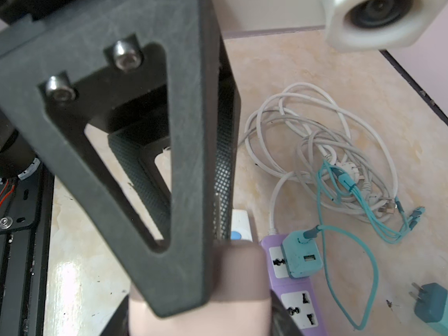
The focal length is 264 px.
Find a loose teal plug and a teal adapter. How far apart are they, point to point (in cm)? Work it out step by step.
Loose teal plug: pixel (441, 312), depth ≈ 30.5 cm
Teal adapter: pixel (300, 254), depth ≈ 28.3 cm
Gap across the image ≈ 18.5 cm
Depth gap = 30.5 - 28.3 = 2.2 cm
Straight-line distance = √(gap across the image² + depth gap²) = √(18.5² + 2.2²) = 18.6 cm
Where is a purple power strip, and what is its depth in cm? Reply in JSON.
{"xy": [298, 297], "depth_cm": 30.1}
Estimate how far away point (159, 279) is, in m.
0.07
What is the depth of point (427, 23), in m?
0.09
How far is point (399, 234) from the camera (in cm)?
36.0
